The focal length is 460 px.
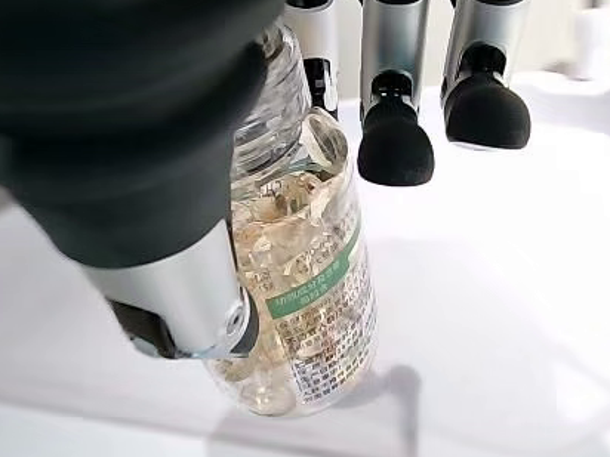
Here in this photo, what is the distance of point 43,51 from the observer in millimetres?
44

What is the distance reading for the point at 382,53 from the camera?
0.12 meters

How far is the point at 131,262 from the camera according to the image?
0.217ft

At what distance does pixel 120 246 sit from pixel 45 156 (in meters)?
0.01

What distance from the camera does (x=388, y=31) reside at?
11.9cm

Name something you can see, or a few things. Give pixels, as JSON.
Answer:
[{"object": "bottle", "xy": [317, 309]}]

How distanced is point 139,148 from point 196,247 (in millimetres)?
21

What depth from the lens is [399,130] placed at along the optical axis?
113 millimetres

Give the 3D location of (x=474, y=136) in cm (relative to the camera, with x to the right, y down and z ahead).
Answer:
(4.4, -2.4, 11.4)

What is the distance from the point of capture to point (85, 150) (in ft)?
0.17

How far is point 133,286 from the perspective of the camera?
0.07 metres

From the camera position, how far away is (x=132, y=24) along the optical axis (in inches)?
1.74

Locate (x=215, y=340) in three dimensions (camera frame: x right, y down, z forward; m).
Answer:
(-0.016, 0.021, 0.088)
